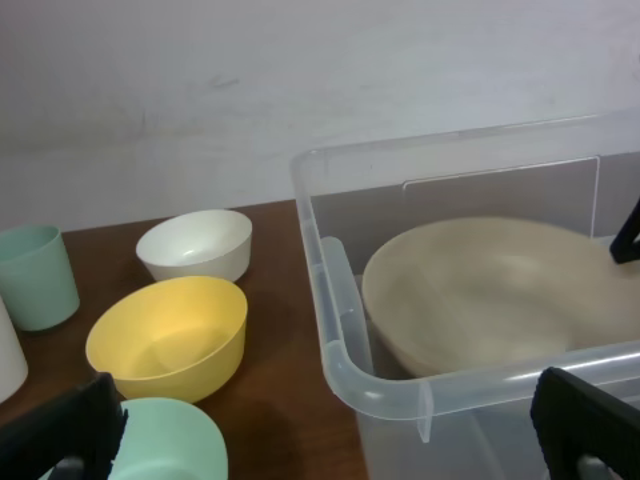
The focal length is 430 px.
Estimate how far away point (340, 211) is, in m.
0.394
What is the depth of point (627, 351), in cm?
16.1
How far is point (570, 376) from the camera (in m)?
0.086
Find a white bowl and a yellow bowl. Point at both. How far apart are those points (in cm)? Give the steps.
White bowl: at (195, 244), depth ≈ 49.9 cm
Yellow bowl: at (166, 339), depth ≈ 37.3 cm
Gap across the image ≈ 8.2 cm
Depth gap = 49.9 - 37.3 = 12.6 cm
Straight-line distance = √(gap across the image² + depth gap²) = √(8.2² + 12.6²) = 15.0 cm
